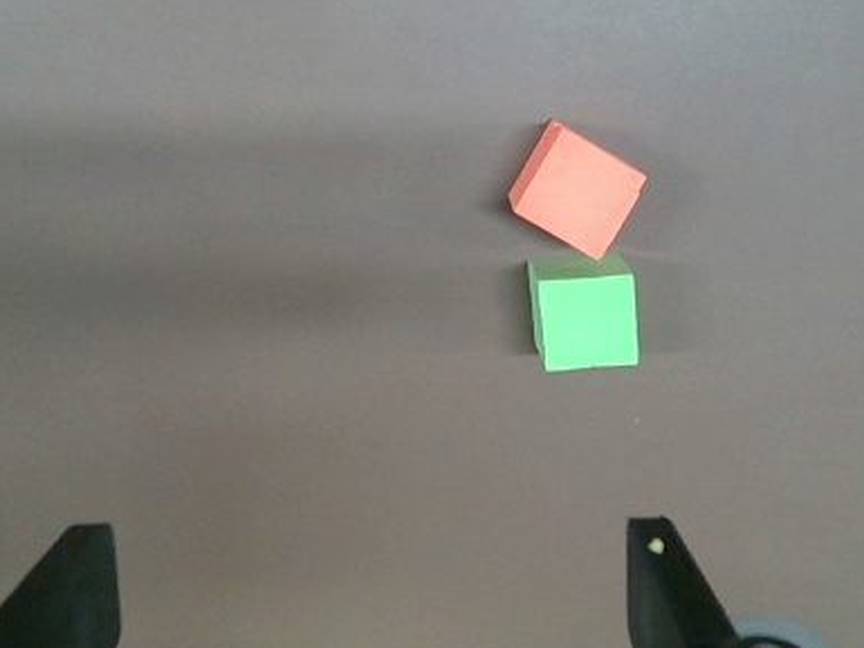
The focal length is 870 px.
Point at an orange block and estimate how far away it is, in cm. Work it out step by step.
Pixel: (577, 191)
Opposite edges: (528, 162), (625, 218)
Span in the image = √((625 − 528)² + (218 − 162)²) = 112 px
Real span ≈ 6.7 cm
Depth = focal length × real span ÷ span in the image = 870 × 6.7 ÷ 112 = 52.0 cm
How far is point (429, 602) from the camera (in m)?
0.65
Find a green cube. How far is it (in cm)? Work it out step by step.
Pixel: (584, 297)
Opposite edges: (532, 316), (634, 307)
Span in the image = √((634 − 532)² + (316 − 307)²) = 102 px
Real span ≈ 6.3 cm
Depth = focal length × real span ÷ span in the image = 870 × 6.3 ÷ 102 = 53.7 cm
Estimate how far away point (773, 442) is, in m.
0.61
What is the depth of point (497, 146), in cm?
57.6
